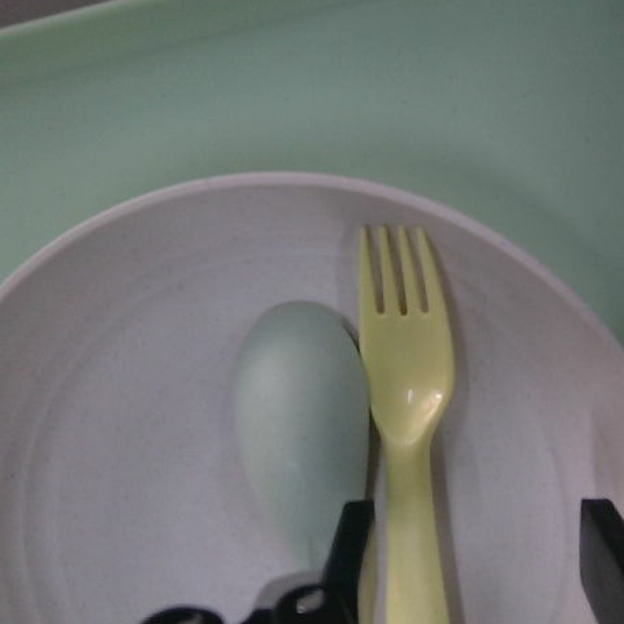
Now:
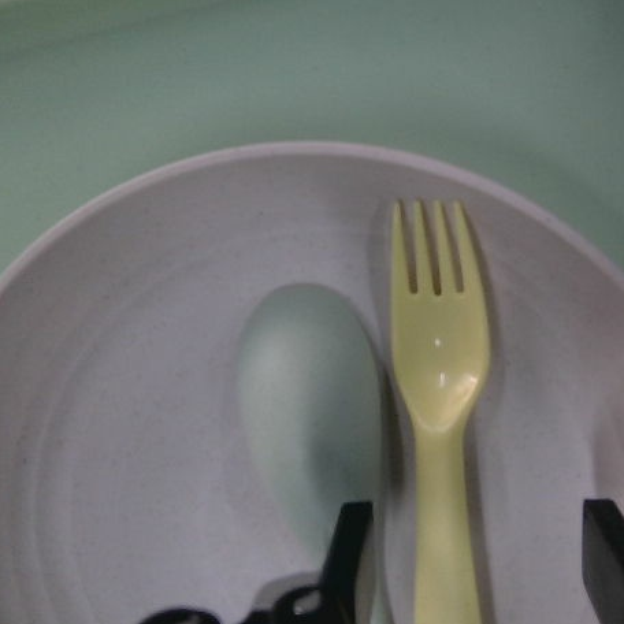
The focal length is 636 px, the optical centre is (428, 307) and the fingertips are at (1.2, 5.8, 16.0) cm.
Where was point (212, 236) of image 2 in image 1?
[189, 259]
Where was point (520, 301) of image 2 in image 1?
[483, 319]
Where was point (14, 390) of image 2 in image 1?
[0, 408]
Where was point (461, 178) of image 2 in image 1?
[422, 206]
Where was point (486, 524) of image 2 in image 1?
[455, 533]
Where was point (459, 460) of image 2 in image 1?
[426, 471]
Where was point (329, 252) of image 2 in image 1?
[301, 273]
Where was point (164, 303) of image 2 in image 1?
[145, 323]
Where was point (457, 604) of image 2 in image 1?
[427, 609]
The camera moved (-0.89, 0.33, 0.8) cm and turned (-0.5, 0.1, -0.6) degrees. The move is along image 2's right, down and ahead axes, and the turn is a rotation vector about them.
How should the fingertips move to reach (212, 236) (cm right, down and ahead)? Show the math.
In image 1: (189, 259)
Lens distortion: small
With the camera's turn undone = (189, 259) rotated by (0.5, -0.1, 0.6) degrees = (188, 251)
Parallax in x = 188 - 212 = -24 px
Pixels from centre = 188 - 428 = -240 px
Depth = (focal length · move right - pixels from centre · move ahead) / parallax = (636 · (-0.89) - (-240) · 0.8) / (-24) = (-566.04 - (-192)) / (-24) = -374.04 / (-24) = 15.6 cm
Right of the camera = (x - centre x) · depth / focal length = (212 - 428) · 15.6 / 636 = -5.3 cm
Down from the camera = (y - centre y) · depth / focal length = (236 - 307) · 15.6 / 636 = -1.7 cm
Offset = (right, down, depth) - fingertips = (-5.3, -1.7, 15.6) - (1.2, 5.8, 16.0) = (-6.5, -7.5, -0.4) cm
If I closed now, would that point be between the fingertips? no
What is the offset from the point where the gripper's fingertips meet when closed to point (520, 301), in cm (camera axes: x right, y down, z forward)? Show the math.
In image 1: (483, 319)
Lens distortion: small
With the camera's turn undone = (483, 319) rotated by (0.5, -0.1, 0.6) degrees = (482, 314)
Parallax in x = 482 - 520 = -38 px
Pixels from centre = 482 - 428 = 54 px
Depth = (focal length · move right - pixels from centre · move ahead) / parallax = (636 · (-0.89) - 54 · 0.8) / (-38) = (-566.04 - 43.2) / (-38) = -609.24 / (-38) = 16.0 cm
Right of the camera = (x - centre x) · depth / focal length = (520 - 428) · 16.0 / 636 = 2.3 cm
Down from the camera = (y - centre y) · depth / focal length = (301 - 307) · 16.0 / 636 = -0.2 cm
Offset = (right, down, depth) - fingertips = (2.3, -0.2, 16.0) - (1.2, 5.8, 16.0) = (1.1, -6.0, 0.0) cm
If I closed now, would that point be between the fingertips? no
